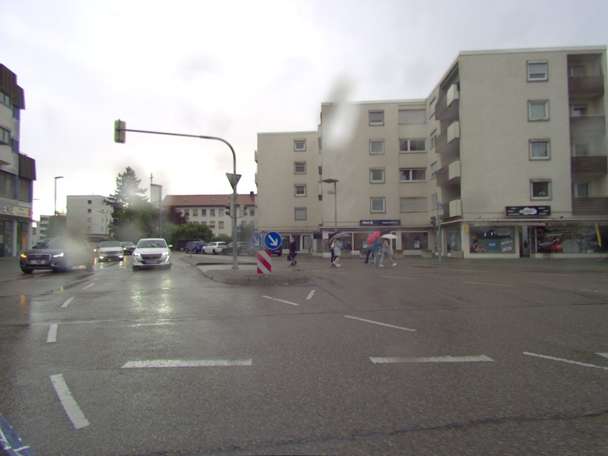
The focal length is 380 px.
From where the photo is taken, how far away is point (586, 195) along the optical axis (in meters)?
26.7

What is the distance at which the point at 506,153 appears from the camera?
27.2m

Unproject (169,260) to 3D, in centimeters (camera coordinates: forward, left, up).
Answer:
(1806, 649, -153)

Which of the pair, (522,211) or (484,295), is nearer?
(484,295)

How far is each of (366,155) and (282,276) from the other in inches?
1050

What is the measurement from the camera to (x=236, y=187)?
1688 centimetres

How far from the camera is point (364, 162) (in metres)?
36.6

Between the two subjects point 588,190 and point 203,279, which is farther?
point 588,190

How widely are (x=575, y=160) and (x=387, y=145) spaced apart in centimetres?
1477

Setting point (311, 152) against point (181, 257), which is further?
point (311, 152)

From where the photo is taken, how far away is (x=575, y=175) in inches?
1097

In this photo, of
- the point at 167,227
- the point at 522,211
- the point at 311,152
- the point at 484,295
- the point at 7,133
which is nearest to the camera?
the point at 484,295

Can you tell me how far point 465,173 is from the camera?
2726cm

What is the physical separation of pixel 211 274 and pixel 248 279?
6.55ft

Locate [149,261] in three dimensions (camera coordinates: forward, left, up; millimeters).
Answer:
(17490, 7221, -1502)

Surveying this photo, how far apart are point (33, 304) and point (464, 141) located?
27055 millimetres

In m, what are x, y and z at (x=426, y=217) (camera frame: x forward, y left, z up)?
(36.15, -11.50, 0.91)

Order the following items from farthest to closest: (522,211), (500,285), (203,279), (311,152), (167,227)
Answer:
(167,227) > (311,152) > (522,211) > (203,279) > (500,285)

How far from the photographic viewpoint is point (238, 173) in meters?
17.2

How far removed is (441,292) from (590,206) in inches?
939

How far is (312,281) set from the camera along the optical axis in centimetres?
1178

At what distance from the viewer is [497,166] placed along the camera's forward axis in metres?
27.2

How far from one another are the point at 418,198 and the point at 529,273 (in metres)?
22.3
